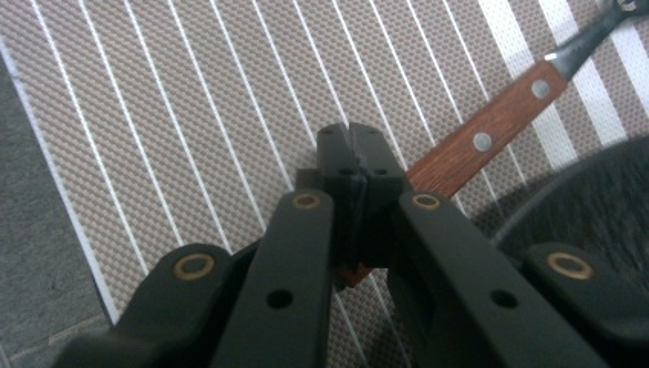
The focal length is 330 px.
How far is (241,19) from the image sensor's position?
106 millimetres

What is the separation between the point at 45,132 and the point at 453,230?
115 mm

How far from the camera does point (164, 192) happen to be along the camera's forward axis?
10.0cm

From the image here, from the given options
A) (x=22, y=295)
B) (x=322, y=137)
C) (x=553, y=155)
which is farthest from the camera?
(x=22, y=295)

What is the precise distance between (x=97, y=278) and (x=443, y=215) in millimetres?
98

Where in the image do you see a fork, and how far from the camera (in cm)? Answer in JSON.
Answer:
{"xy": [490, 140], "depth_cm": 10.3}

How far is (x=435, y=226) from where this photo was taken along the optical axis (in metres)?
0.067

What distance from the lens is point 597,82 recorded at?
12.2 cm

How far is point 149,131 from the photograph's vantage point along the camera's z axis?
101mm

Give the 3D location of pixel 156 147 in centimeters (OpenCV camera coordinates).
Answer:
(-5.1, -1.1, 10.1)

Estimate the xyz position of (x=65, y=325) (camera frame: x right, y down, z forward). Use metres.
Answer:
(-0.475, 0.258, 0.603)

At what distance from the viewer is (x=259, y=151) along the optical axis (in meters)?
0.105

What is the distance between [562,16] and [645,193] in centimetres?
6.9

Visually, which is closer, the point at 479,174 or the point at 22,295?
the point at 479,174

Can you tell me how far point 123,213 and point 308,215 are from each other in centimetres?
6.3

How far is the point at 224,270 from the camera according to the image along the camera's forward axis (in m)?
0.060

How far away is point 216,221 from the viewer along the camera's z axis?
10.2cm

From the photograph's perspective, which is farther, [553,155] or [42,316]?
[42,316]
